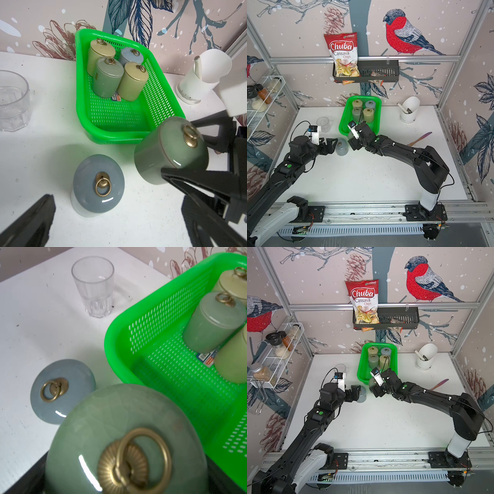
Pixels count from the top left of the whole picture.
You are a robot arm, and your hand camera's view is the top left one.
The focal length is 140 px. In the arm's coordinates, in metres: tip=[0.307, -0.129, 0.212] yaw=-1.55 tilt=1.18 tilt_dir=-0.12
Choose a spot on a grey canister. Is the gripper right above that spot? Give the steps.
Grey canister: at (98, 184)
Where the gripper would land: (81, 225)
Error right in the image ≈ 0.004 m
Error up in the image ≈ 0.039 m
Image right, in the arm's axes = (cos(yaw), sin(yaw)) = (cos(-1.55), sin(-1.55)) = (0.021, -1.000)
Image up, in the arm's axes = (-sin(yaw), cos(yaw)) = (1.000, 0.021)
Move = error right · image right + error up · image up = 0.004 · (0.021, -1.000) + 0.039 · (1.000, 0.021) = (0.039, -0.003) m
Goal = tip + move = (0.307, -0.129) + (0.039, -0.003) = (0.346, -0.132) m
Distance to move = √(0.039² + (-0.003)²) = 0.039 m
Lined up (within 0.02 m)? 0.039 ≥ 0.02, so no
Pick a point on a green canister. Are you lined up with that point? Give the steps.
Green canister: at (170, 150)
Where the gripper would land: (81, 225)
Error right in the image ≈ 0.075 m
Error up in the image ≈ 0.061 m
Image right, in the arm's axes = (cos(yaw), sin(yaw)) = (cos(-1.55), sin(-1.55)) = (0.021, -1.000)
Image up, in the arm's axes = (-sin(yaw), cos(yaw)) = (1.000, 0.021)
Move = error right · image right + error up · image up = 0.075 · (0.021, -1.000) + 0.061 · (1.000, 0.021) = (0.063, -0.074) m
Goal = tip + move = (0.307, -0.129) + (0.063, -0.074) = (0.370, -0.203) m
Distance to move = √(0.063² + (-0.074)²) = 0.097 m
Lined up (within 0.02 m)? 0.097 ≥ 0.02, so no
